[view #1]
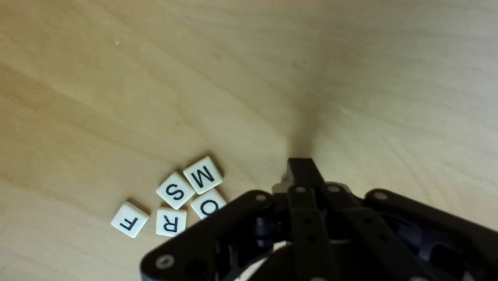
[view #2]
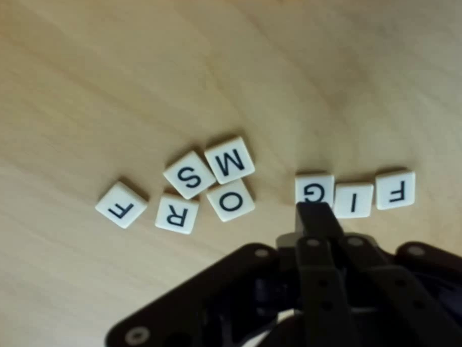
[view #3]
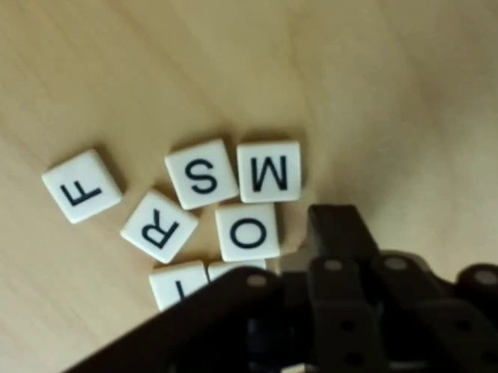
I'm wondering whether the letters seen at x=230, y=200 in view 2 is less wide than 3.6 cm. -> Yes
